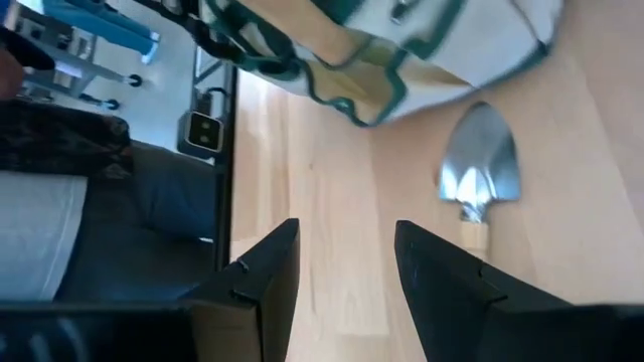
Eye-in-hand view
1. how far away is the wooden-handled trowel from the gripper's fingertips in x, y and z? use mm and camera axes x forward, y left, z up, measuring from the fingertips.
95, -89, 16
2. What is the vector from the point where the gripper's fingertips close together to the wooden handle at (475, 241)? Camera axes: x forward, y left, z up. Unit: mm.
84, -81, -19
